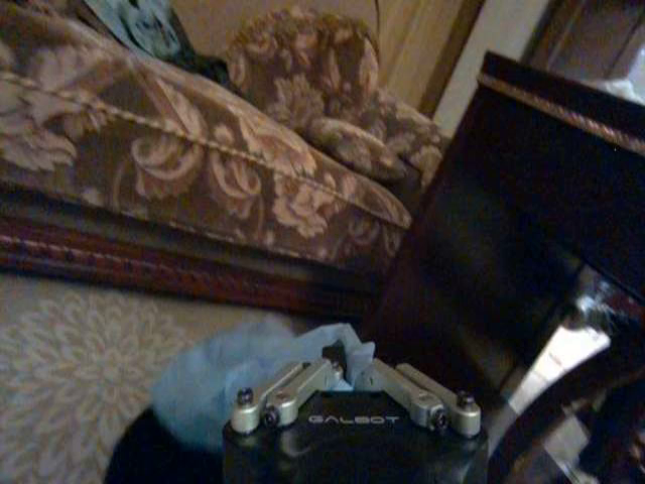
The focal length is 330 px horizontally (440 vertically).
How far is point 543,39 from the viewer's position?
2.18 meters

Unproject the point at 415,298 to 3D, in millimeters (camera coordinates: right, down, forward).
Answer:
(206, 94, 760)

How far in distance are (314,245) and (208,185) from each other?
33.6 cm

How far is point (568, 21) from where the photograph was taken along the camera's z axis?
2089 millimetres

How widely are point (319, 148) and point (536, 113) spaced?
2.613 ft

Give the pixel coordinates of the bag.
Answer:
(217, 377)

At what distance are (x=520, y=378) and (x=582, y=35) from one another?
6.032ft

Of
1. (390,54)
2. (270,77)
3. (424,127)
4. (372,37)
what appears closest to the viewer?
(270,77)

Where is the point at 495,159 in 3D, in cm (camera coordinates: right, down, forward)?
(32.8, -12.4, 63.6)

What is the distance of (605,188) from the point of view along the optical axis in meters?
0.50

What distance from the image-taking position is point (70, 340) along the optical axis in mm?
739

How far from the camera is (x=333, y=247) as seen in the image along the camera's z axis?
1.01 metres

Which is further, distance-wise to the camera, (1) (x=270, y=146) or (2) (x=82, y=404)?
(1) (x=270, y=146)

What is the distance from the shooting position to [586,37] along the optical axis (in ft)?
7.10

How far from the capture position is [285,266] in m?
1.07

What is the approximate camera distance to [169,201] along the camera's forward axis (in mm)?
719

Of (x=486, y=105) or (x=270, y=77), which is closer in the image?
(x=486, y=105)

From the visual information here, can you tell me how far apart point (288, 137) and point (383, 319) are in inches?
18.89
